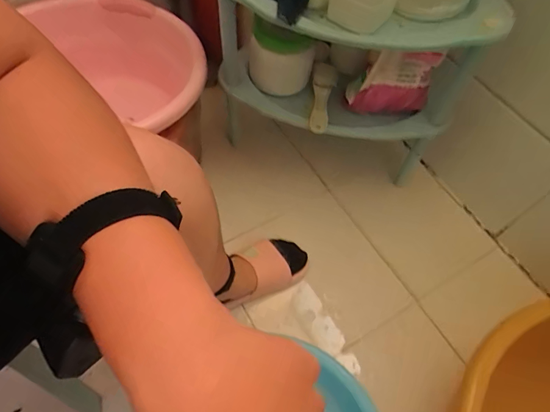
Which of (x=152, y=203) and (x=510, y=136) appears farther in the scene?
(x=510, y=136)

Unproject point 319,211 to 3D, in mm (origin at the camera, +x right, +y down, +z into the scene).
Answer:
(102, 13, 843)

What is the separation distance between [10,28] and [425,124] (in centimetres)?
63.9

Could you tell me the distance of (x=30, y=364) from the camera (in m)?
0.493

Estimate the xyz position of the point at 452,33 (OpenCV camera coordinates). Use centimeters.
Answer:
(28.9, -28.2, 60.6)

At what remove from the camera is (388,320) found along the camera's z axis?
0.717 meters

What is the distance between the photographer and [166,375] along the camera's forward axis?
0.169 metres

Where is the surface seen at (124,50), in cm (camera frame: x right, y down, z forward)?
(-31.4, -32.6, 77.8)

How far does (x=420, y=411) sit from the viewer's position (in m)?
0.627

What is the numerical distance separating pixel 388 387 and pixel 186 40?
2.419 ft

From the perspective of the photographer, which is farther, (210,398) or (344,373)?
(344,373)

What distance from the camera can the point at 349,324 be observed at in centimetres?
72.1

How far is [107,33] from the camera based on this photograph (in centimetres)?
76.2

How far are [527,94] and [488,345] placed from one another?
42.2cm

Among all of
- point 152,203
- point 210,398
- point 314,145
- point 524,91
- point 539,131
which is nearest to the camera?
point 210,398

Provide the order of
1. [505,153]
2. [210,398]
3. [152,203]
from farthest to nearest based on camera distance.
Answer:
[505,153], [152,203], [210,398]

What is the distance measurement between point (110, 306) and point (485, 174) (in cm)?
88.6

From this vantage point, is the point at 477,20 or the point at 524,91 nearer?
the point at 477,20

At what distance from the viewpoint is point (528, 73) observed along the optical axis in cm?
58.8

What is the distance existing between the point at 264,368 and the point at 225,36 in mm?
599

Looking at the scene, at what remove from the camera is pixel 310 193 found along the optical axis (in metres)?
0.863

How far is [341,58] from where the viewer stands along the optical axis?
2.334ft

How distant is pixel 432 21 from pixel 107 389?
78.2cm
